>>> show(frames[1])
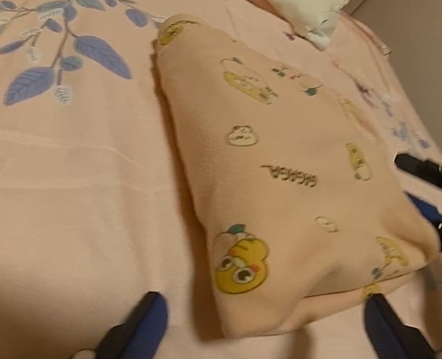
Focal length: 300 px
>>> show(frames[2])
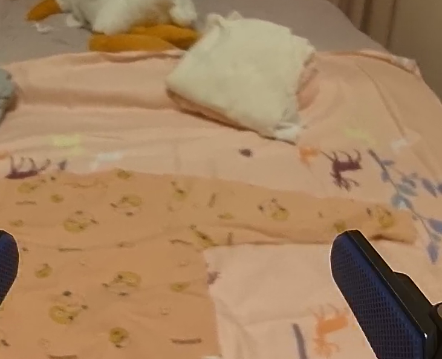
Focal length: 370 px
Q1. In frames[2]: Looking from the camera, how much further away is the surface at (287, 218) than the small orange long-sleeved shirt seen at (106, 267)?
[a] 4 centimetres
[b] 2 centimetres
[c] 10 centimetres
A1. c

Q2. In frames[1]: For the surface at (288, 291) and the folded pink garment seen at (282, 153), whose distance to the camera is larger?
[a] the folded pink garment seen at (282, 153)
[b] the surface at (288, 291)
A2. a

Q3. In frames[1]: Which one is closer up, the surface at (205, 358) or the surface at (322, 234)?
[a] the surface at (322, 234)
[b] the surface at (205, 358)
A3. b

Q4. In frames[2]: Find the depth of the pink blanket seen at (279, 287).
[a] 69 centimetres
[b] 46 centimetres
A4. b

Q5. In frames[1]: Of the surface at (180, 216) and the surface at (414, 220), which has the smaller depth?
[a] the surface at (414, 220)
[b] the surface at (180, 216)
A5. b

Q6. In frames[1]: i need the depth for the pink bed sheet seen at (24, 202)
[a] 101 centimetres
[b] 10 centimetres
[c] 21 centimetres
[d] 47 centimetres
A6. b

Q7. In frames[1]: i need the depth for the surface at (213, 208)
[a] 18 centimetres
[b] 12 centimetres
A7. b

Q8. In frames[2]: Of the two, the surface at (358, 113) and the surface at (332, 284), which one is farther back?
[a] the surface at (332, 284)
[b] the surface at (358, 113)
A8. b

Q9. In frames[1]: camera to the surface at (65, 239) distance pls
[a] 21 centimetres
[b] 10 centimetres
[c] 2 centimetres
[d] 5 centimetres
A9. b

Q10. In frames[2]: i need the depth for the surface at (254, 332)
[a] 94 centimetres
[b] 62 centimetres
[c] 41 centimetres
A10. c

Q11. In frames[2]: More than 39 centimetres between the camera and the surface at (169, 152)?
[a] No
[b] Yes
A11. b

